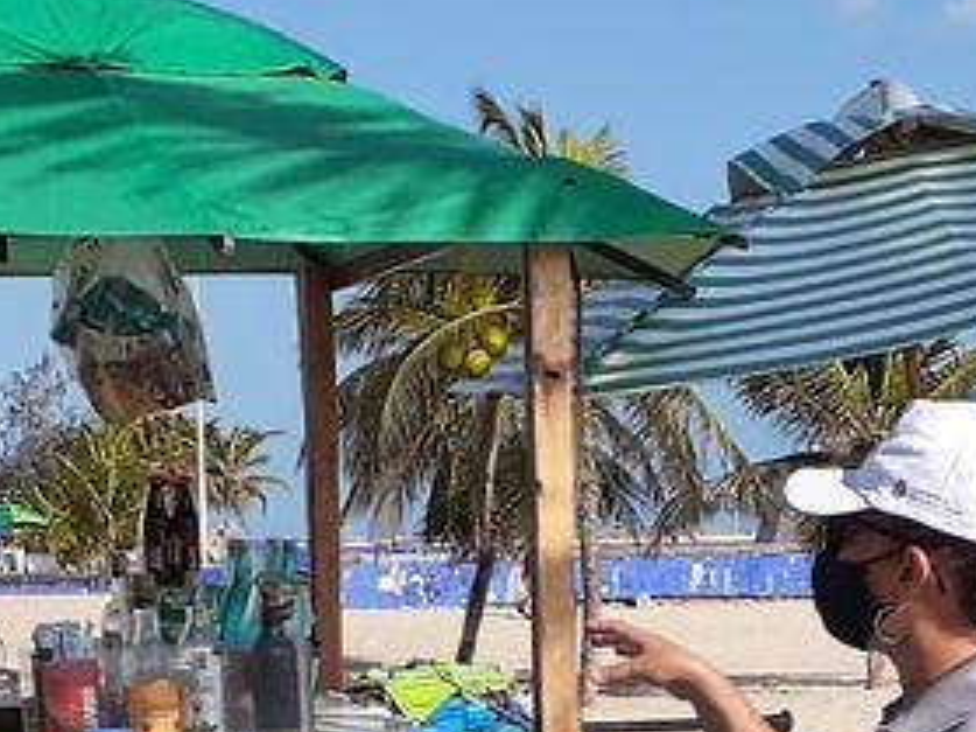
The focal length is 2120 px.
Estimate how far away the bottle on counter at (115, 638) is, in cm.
464.8
